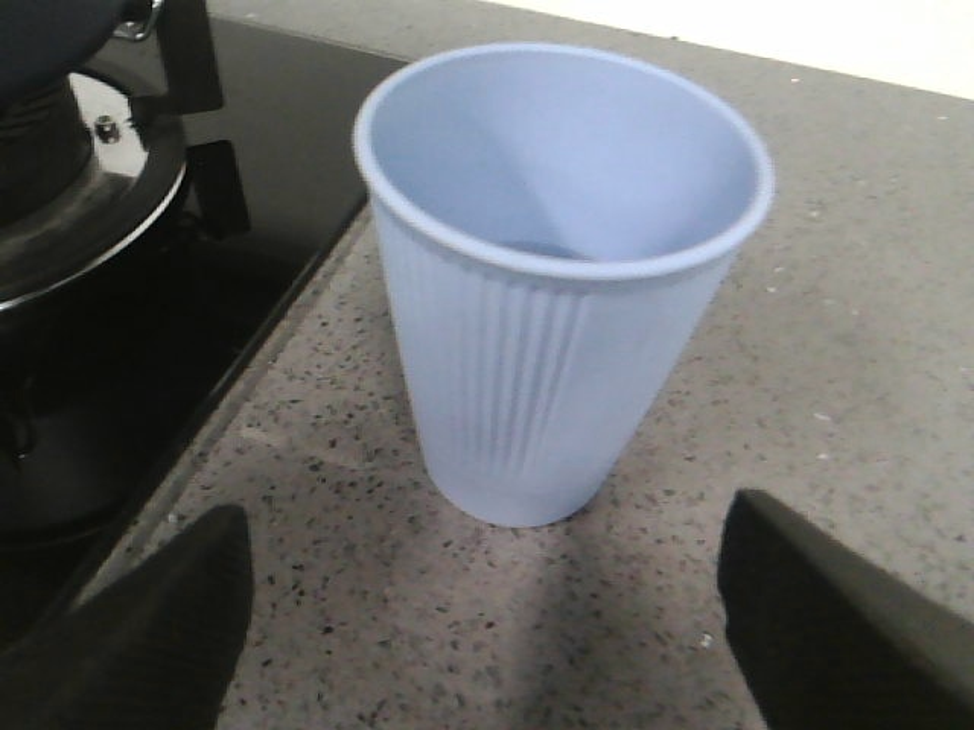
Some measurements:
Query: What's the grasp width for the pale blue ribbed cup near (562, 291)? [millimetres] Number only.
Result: 78
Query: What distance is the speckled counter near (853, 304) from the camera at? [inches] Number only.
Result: 11.2
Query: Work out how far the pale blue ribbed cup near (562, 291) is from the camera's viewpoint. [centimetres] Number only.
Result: 12.8
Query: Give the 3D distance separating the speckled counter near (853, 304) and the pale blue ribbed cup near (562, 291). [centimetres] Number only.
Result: 20.1
